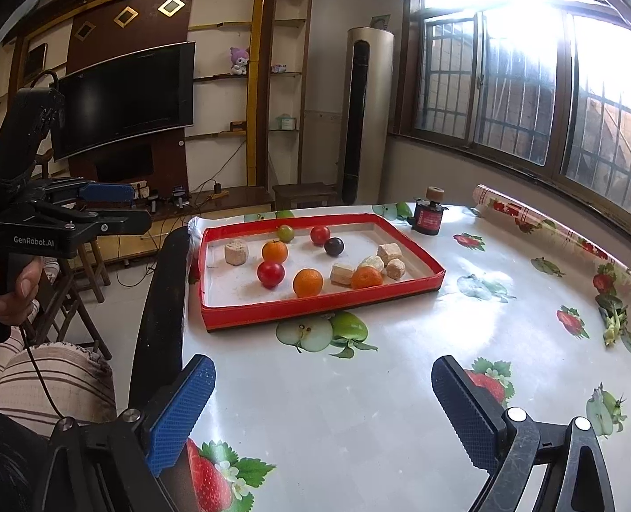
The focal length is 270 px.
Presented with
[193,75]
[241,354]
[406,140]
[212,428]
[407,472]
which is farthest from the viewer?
[406,140]

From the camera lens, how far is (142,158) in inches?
69.07

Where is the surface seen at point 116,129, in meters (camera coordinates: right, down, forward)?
(-1.502, -1.001, 1.510)

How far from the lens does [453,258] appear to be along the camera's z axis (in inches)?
16.96

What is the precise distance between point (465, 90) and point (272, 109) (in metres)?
1.50

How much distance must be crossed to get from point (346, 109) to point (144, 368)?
2.12 m

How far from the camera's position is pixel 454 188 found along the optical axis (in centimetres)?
162.1

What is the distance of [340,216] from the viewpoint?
474 mm

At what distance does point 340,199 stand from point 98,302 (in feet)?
6.54

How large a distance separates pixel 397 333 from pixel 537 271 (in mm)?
385

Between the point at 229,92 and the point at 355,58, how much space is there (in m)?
0.99

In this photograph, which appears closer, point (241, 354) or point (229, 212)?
point (241, 354)

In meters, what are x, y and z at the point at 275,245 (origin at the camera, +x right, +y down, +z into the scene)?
(-0.053, -0.014, 0.361)

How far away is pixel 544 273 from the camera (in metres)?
0.41

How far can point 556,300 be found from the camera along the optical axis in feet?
1.08

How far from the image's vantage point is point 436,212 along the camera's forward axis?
19.16 inches

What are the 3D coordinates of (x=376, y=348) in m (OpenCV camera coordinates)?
(0.060, 0.090, 0.253)

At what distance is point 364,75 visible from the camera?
66.02 inches

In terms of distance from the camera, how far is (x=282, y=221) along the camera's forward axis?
1.454ft

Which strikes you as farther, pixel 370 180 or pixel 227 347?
pixel 370 180

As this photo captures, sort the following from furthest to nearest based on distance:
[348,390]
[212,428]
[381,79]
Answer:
[381,79] → [348,390] → [212,428]

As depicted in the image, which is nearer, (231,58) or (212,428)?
(212,428)

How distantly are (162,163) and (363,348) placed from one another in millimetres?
2197
